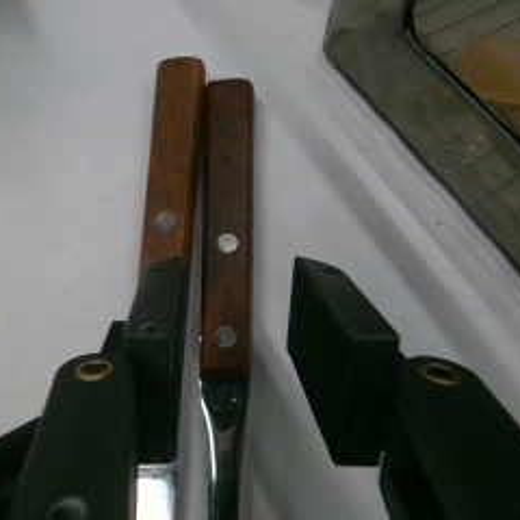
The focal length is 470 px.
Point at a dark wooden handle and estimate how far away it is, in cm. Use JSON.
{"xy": [228, 92], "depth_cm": 15.2}
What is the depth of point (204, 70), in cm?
15.8
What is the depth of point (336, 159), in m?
0.15
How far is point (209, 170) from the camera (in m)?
0.14
